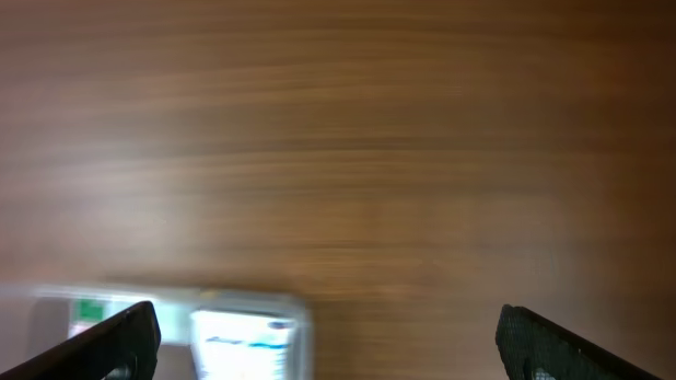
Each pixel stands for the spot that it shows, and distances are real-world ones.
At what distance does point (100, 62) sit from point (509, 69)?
0.439 metres

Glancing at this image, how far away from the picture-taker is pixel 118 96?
37.8 cm

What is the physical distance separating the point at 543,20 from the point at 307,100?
0.868ft

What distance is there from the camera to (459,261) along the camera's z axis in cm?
35.4

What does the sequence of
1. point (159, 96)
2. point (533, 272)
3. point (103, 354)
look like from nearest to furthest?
point (103, 354) < point (533, 272) < point (159, 96)

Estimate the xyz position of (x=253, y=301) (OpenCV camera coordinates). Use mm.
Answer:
(-75, 99, 313)

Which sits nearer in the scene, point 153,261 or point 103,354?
point 103,354

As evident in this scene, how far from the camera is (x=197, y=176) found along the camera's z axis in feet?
1.208

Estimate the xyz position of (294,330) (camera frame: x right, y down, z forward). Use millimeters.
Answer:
(-35, 113, 285)

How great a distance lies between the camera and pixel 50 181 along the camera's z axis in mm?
371

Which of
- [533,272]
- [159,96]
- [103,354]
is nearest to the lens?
[103,354]

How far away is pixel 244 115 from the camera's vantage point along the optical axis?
37.3 centimetres

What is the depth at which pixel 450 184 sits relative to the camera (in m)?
0.361

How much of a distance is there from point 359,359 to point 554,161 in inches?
11.04

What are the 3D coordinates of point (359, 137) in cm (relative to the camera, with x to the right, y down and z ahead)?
(2.2, -5.4, 36.8)

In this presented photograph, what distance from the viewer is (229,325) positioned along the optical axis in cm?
27.9

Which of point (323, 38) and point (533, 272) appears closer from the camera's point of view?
point (533, 272)

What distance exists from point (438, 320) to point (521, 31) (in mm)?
313

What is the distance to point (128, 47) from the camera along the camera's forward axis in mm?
383

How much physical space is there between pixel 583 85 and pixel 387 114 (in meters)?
0.207

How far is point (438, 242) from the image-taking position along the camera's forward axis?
35.6 centimetres

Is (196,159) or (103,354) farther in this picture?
(196,159)

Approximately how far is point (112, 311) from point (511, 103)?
462 mm
